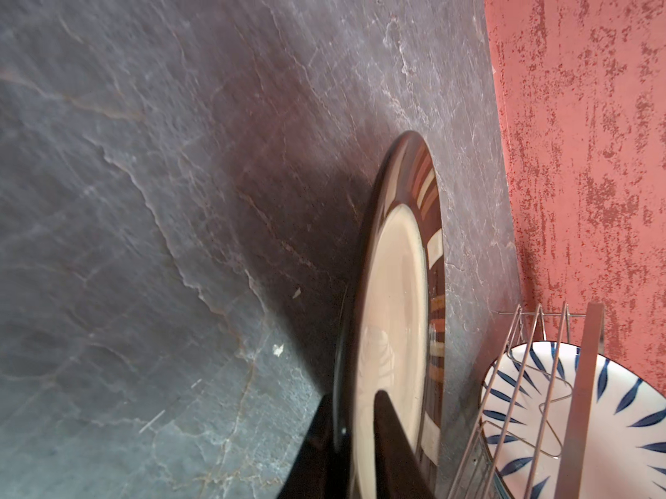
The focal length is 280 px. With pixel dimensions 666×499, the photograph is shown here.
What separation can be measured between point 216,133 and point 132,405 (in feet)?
0.350

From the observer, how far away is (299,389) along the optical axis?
6.38 inches

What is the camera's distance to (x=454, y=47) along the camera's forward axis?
27.1 cm

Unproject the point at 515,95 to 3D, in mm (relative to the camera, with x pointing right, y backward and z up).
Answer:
(250, -362, 198)

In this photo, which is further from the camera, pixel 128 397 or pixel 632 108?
pixel 632 108

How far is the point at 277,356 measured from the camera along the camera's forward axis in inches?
5.97

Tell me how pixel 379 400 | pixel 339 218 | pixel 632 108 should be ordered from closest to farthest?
pixel 379 400, pixel 339 218, pixel 632 108

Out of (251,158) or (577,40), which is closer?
(251,158)

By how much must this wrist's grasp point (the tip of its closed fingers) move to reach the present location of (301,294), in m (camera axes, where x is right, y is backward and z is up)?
(-0.024, -0.066, 0.027)

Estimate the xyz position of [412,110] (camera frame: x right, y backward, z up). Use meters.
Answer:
(0.067, -0.226, 0.107)

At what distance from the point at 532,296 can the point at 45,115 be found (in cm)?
62.1

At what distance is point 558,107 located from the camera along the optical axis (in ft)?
1.098

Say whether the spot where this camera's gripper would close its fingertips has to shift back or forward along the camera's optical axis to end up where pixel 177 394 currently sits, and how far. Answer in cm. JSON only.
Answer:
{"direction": "forward", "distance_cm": 2.8}

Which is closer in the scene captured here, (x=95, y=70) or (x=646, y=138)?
(x=95, y=70)

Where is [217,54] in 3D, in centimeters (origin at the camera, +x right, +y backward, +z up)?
(-4.9, -12.6, 8.0)

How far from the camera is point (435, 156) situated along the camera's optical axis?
0.830 ft

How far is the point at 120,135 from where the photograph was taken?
0.350 ft

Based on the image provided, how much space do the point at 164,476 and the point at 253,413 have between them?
3.9 cm

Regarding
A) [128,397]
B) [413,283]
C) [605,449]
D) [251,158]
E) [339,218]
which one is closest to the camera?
[128,397]

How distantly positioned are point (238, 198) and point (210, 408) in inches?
3.52

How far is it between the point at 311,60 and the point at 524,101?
0.348 meters

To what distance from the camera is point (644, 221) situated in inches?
12.96

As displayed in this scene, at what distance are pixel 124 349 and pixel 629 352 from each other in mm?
656

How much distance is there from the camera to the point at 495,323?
1.260 feet

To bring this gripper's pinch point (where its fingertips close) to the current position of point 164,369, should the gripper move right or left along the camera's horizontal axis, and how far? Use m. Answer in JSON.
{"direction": "left", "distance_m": 0.074}

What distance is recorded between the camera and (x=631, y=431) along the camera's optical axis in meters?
0.262

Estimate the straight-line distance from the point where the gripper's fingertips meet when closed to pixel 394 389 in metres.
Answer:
0.111
